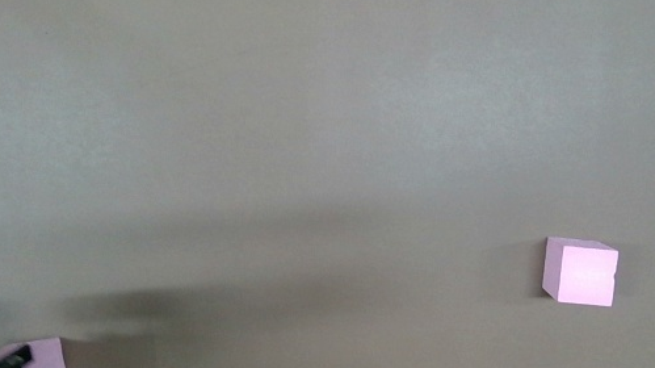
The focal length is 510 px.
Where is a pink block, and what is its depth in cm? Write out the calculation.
Pixel: (580, 268)
Edges: (545, 268), (613, 275)
Apparent size = sqrt((613 - 545)^2 + (275 - 268)^2) = 68 px
Physical size ≈ 7.3 cm
Depth = focal length * physical size / apparent size = 510 * 7.3 / 68 = 54.8 cm
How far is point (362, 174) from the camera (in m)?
0.59
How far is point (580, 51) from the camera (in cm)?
57.2
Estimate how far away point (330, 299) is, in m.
0.60
